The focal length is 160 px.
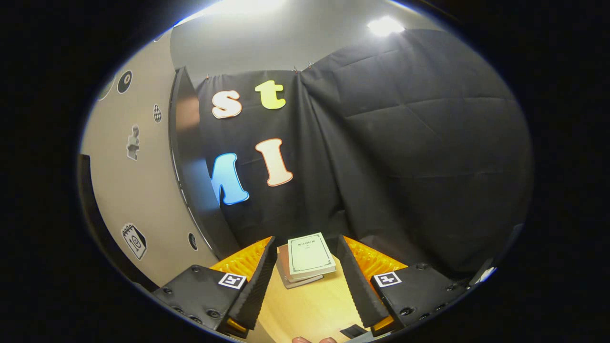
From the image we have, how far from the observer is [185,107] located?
0.12 meters

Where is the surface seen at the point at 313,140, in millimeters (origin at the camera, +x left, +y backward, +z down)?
(-20, -359, -96)

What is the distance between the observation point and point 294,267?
18.0 cm

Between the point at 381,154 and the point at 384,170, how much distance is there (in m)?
0.04

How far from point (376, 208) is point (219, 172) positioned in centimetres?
33.6

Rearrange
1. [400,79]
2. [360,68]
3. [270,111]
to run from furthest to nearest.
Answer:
[270,111]
[360,68]
[400,79]

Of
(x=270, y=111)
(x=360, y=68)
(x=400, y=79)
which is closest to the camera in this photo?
(x=400, y=79)

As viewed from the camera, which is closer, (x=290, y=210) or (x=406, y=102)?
(x=406, y=102)

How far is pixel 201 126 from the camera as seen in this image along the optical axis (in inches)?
10.32

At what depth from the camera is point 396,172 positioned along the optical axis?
24.5 centimetres

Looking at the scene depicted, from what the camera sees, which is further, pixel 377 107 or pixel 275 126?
pixel 275 126

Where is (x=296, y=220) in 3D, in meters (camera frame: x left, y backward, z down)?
(0.024, -0.365, 0.128)

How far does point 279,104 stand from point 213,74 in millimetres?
236

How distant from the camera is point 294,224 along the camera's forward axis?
36.3 centimetres

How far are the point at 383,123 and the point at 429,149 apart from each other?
0.325ft

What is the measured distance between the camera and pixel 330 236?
36.7 cm

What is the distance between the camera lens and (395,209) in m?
0.26

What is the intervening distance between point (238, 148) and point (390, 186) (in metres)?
0.33

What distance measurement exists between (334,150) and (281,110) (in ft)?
0.59

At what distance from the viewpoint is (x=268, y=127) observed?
0.34 metres

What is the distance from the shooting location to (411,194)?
23.3 centimetres

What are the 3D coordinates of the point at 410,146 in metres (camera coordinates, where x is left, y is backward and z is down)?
(-0.180, -0.212, -0.055)

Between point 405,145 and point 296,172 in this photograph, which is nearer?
point 405,145
